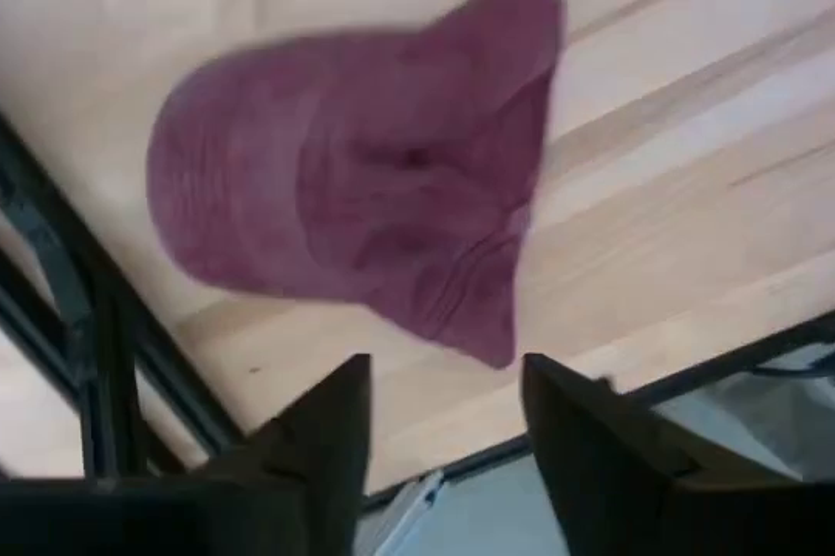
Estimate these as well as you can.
My camera shows the maroon cloth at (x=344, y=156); should I move up or down in this frame to point straight at it?

In the picture, up.

Which way should the end effector shift to line up with the maroon cloth, left or right?

Left, as far as I can tell.

How far does the camera sit from the maroon cloth?

Depth: 10.3 inches.

